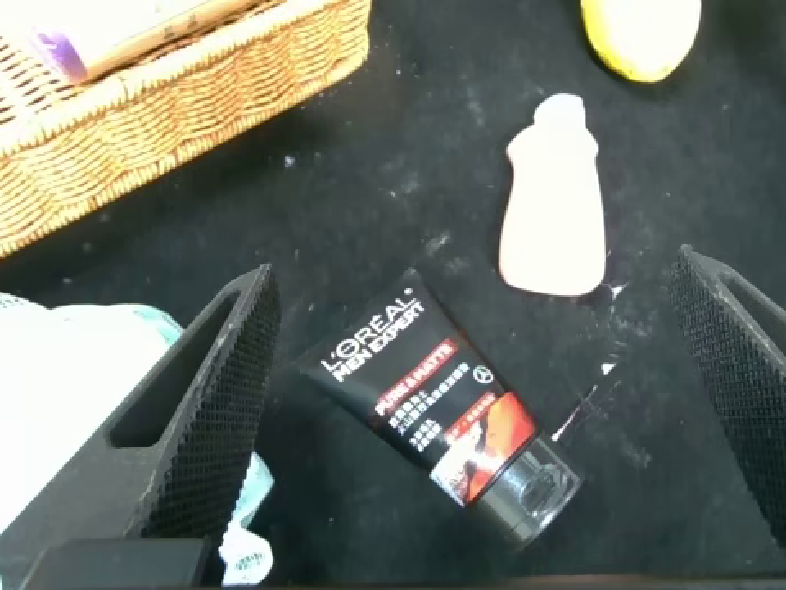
Prompt: How wide is the pink bottle where the fingers would close on it (centimetres)? Answer in JSON.
Response: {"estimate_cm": 5.0}

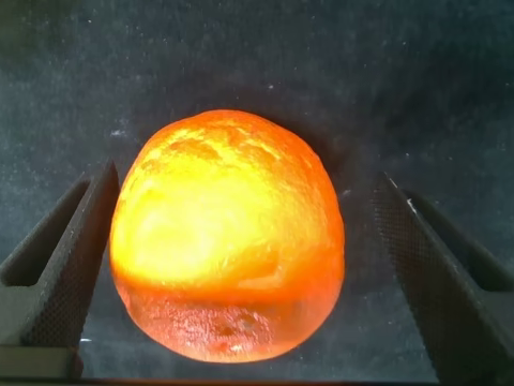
Prompt: How wide is the orange where the fingers would close on it (centimetres)? Answer in JSON.
Response: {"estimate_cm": 6.2}

